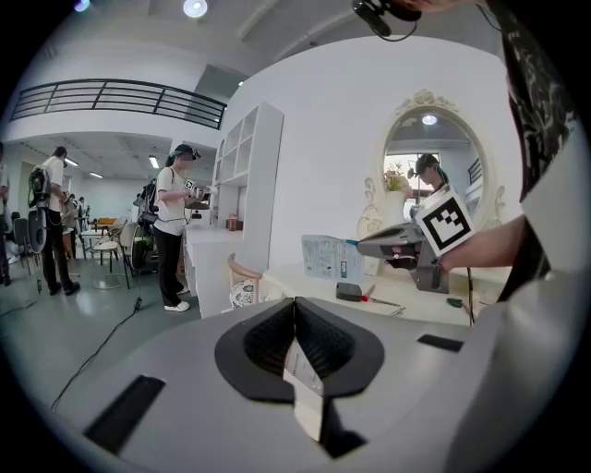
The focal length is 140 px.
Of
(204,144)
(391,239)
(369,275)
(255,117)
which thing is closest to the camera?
(391,239)

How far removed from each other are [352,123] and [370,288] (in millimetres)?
841

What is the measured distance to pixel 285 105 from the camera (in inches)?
40.98

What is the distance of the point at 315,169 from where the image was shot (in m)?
0.838

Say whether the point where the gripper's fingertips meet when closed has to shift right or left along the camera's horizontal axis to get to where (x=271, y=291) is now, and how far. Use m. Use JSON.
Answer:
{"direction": "left", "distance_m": 0.083}

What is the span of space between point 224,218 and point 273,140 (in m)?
0.965

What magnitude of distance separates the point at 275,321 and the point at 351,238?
67.0 cm

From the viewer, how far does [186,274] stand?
1.267 metres

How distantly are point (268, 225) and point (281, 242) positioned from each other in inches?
7.18

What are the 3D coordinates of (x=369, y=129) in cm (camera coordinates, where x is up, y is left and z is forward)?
(54.0, -39.3, 57.1)

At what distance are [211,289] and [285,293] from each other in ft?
2.450

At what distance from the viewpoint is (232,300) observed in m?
0.758

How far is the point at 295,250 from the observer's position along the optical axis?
0.963 metres

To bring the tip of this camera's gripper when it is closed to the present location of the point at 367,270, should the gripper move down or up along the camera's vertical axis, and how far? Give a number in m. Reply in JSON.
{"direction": "down", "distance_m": 0.088}

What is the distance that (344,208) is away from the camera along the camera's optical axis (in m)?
0.703

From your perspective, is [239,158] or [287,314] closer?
[287,314]

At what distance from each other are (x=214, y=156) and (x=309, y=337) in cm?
390.3

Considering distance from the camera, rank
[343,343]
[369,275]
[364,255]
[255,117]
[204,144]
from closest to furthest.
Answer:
[343,343] → [364,255] → [369,275] → [255,117] → [204,144]

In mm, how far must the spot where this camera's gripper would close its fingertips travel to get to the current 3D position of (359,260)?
198

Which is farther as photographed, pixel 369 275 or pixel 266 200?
pixel 266 200

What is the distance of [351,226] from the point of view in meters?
0.680

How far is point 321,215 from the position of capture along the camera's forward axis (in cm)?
81.0

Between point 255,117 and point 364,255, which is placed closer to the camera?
point 364,255

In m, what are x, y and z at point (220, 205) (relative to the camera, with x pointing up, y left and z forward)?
(0.310, 0.815, 1.417)

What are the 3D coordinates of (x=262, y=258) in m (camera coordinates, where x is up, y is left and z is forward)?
(-0.206, 0.262, 1.133)

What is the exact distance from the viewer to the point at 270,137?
39.51 inches

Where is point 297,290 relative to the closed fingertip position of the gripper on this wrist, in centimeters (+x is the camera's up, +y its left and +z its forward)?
(-10.1, -0.2, 25.1)
